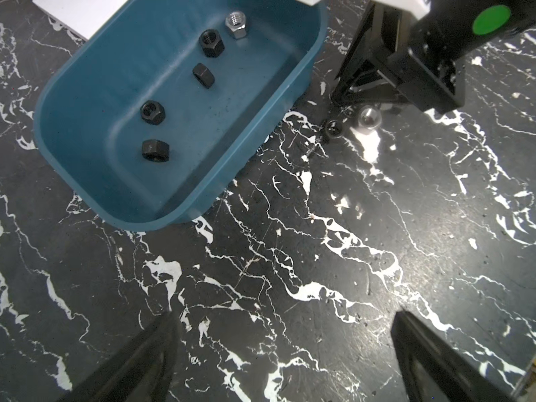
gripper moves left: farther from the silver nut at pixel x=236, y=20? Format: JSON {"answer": false}
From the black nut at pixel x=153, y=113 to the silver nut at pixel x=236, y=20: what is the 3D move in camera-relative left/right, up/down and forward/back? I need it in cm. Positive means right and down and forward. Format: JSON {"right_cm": 8.3, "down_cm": -10.5, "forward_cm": 1.8}
